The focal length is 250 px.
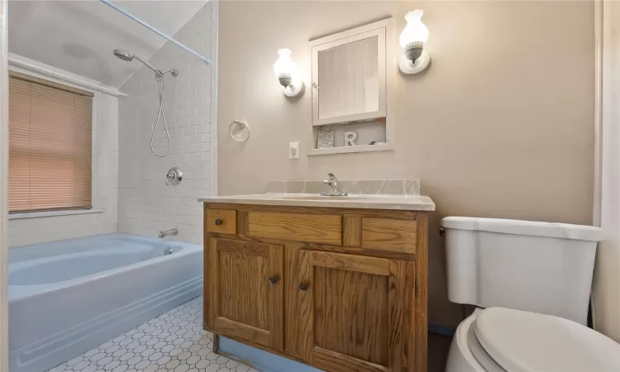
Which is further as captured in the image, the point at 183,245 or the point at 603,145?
the point at 183,245

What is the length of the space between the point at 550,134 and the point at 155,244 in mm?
2879

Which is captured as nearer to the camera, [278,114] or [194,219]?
[278,114]

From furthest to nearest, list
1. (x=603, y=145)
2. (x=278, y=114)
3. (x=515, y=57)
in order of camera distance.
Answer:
1. (x=278, y=114)
2. (x=515, y=57)
3. (x=603, y=145)

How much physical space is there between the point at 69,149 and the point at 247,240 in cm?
244

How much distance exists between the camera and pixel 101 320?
1425 millimetres

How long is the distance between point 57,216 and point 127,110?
1203mm

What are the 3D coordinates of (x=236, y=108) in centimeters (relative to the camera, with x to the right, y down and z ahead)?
(-59, -62, 202)

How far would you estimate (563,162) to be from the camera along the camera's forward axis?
115 cm

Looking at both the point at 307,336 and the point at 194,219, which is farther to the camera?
the point at 194,219

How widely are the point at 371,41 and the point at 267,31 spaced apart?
32.5 inches

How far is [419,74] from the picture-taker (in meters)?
1.41

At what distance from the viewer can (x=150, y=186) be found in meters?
2.55

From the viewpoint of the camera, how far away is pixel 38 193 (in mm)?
2217

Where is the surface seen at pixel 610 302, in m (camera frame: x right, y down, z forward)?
(1.09, 0.42, 0.91)

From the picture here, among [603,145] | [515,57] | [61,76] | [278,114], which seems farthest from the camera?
[61,76]

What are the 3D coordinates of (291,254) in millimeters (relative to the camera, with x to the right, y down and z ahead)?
(-81, 296, 1092)

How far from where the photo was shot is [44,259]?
188cm

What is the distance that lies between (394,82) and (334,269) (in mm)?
1117

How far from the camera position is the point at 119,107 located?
272cm

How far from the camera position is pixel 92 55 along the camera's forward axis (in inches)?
90.4

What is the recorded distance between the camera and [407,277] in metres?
0.89

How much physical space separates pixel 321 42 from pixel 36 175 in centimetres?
268
